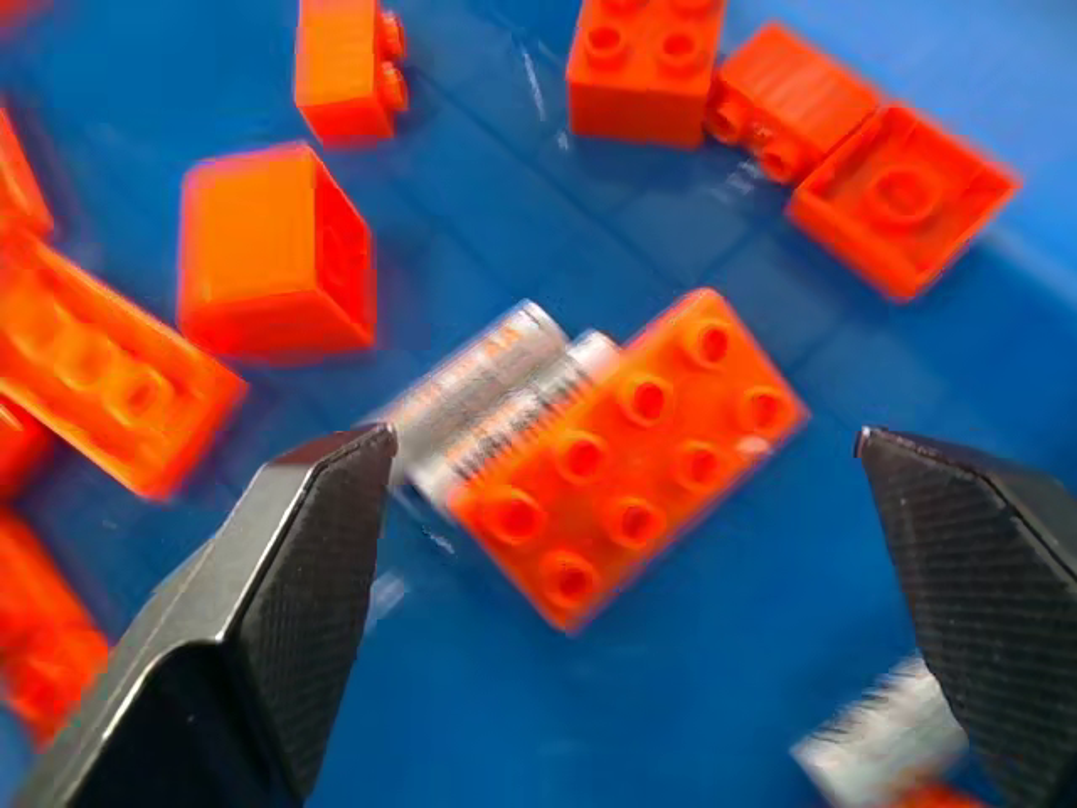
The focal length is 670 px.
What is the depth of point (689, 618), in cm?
12.2
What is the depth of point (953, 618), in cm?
7.9
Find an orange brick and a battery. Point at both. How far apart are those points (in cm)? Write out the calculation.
Orange brick: pixel (574, 512), depth ~ 11.6 cm
Battery: pixel (593, 354), depth ~ 12.5 cm
Gap across the image ~ 2.9 cm
Depth gap = 12.5 - 11.6 = 0.9 cm
Straight-line distance = sqrt(gap across the image**2 + depth gap**2) = sqrt(2.9**2 + 0.9**2) = 3.0 cm
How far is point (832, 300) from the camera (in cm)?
14.0
